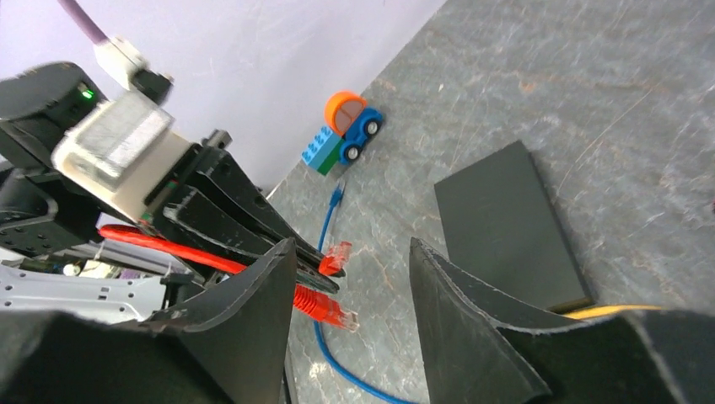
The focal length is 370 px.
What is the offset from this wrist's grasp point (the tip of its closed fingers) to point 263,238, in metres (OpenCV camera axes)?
(-0.060, 0.006, 0.091)

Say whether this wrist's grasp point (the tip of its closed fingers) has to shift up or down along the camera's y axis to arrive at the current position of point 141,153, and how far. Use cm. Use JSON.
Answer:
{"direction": "up", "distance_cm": 4.1}

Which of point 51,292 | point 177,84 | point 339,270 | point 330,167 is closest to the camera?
point 339,270

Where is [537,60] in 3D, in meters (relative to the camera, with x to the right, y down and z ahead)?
(0.202, -0.160, 0.403)

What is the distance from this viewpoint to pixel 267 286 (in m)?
0.097

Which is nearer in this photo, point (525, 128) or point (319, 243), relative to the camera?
point (525, 128)

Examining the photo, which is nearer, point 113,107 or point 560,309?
point 113,107

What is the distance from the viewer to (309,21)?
1.962 feet

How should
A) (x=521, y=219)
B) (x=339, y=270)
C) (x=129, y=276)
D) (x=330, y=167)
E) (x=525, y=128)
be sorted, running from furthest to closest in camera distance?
(x=129, y=276) > (x=330, y=167) > (x=525, y=128) > (x=521, y=219) > (x=339, y=270)

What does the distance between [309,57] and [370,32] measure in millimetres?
116

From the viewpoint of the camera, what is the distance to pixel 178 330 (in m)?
0.051

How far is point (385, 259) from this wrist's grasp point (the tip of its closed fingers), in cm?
29.6

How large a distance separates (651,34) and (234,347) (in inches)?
16.88

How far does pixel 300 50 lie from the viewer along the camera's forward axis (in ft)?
2.045

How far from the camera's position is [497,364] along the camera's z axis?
5.6 cm

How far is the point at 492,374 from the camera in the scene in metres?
0.058

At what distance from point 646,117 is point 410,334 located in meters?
0.289

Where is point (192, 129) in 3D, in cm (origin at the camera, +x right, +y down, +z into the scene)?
(-29.6, -13.5, 65.7)

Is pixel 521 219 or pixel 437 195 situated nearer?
pixel 521 219

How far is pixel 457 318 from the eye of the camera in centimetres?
7.7

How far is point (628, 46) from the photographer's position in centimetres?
33.6

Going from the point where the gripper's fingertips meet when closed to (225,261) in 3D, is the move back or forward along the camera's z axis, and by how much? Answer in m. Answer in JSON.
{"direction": "forward", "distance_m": 0.085}

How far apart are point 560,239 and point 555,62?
0.692ft

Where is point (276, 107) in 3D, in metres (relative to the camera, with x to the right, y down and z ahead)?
(-0.147, -0.179, 0.677)

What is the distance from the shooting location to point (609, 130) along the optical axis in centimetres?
31.8

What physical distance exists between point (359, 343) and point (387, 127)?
304 mm

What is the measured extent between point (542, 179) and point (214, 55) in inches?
20.59
